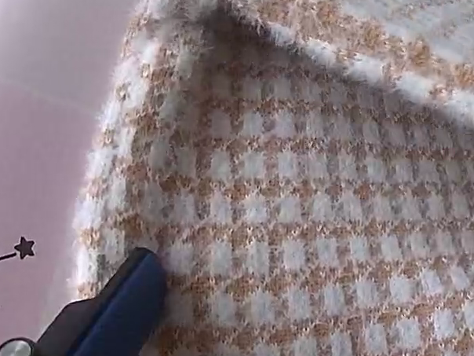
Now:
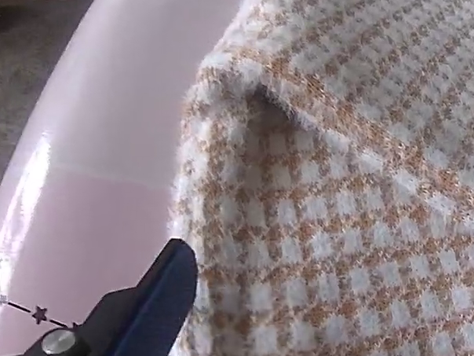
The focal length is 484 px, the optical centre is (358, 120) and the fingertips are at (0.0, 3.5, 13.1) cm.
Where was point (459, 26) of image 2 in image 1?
out of view
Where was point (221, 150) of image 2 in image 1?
[165, 80]
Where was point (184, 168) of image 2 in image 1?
[117, 92]
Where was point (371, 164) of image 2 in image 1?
[320, 127]
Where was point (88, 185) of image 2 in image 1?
[4, 97]
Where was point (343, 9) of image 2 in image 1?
out of view
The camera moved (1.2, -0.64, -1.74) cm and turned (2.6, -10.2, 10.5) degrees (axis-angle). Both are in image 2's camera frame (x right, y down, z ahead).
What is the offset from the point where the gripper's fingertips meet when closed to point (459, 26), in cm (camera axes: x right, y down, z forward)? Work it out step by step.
Match in image 1: out of view, so can't triangulate
Depth ≈ 22.6 cm
Right of the camera ≈ 4.9 cm
Down from the camera ≈ -4.5 cm
From the fingertips = (right, down, depth) - fingertips = (4.9, -4.5, 22.6) - (0.0, 3.5, 13.1) = (4.9, -8.0, 9.5) cm
Is that point where the fingertips would close? no
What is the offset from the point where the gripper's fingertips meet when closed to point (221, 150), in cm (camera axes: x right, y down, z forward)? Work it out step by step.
Match in image 1: (165, 80)
Lens distortion: too large to triangulate
Depth ≈ 15.0 cm
Right of the camera ≈ -4.4 cm
Down from the camera ≈ 0.9 cm
From the fingertips = (right, down, depth) - fingertips = (-4.4, 0.9, 15.0) - (0.0, 3.5, 13.1) = (-4.4, -2.6, 1.9) cm
Is that point where the fingertips would close? no
